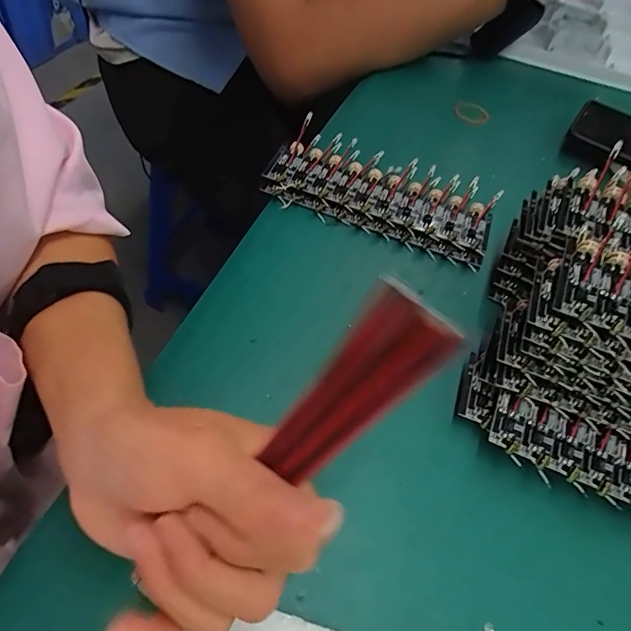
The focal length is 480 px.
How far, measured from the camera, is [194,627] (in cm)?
14.9

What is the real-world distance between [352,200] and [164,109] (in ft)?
1.56

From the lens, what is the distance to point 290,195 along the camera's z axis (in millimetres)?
344

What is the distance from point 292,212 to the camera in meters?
0.34

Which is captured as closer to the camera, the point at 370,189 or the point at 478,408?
the point at 478,408

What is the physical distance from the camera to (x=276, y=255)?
330 millimetres

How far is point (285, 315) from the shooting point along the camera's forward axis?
0.32 meters

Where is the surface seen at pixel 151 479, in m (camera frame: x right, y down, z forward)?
(-0.050, 0.050, 0.146)

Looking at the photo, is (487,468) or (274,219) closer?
(487,468)

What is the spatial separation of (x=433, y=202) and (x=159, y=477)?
28.2cm

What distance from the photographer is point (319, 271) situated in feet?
1.09

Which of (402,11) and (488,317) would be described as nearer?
(488,317)

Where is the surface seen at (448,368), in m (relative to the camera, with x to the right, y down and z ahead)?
(0.078, 0.031, 0.281)

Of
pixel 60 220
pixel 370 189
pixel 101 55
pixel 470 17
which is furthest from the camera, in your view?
pixel 101 55

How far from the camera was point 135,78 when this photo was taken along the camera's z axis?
0.69 meters

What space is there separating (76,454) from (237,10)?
0.45 meters

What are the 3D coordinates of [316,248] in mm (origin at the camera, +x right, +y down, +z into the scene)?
(1, -47, 338)

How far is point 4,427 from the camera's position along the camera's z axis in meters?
0.22

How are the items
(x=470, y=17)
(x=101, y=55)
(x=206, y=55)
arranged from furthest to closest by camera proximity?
(x=101, y=55)
(x=206, y=55)
(x=470, y=17)

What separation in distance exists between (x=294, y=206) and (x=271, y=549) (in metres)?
0.26

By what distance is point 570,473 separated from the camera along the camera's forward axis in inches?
9.42

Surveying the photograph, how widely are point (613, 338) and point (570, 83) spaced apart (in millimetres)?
428

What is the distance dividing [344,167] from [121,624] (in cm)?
30.6
